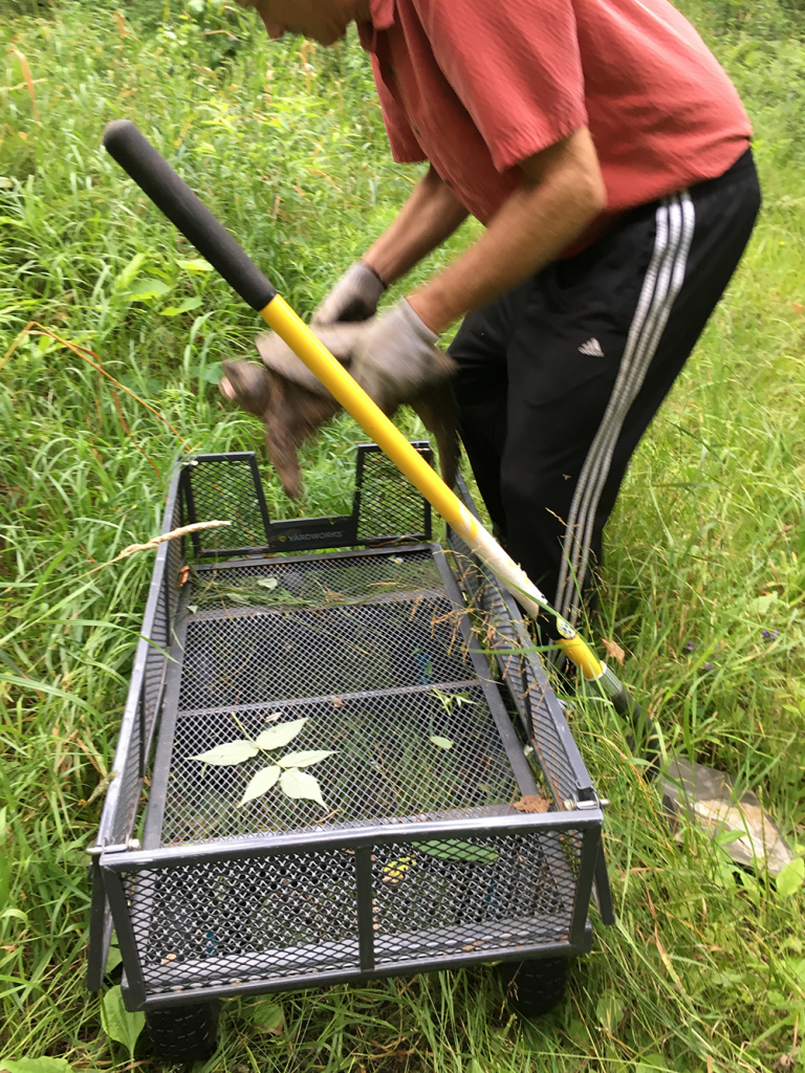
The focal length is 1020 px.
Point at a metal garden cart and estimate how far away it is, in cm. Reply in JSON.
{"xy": [381, 772], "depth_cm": 144.5}
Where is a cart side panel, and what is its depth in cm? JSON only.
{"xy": [138, 722], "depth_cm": 129.6}
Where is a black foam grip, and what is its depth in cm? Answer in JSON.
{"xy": [187, 212], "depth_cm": 114.0}
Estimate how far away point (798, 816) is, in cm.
155.5
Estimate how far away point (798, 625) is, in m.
1.786
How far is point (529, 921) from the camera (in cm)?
118.6
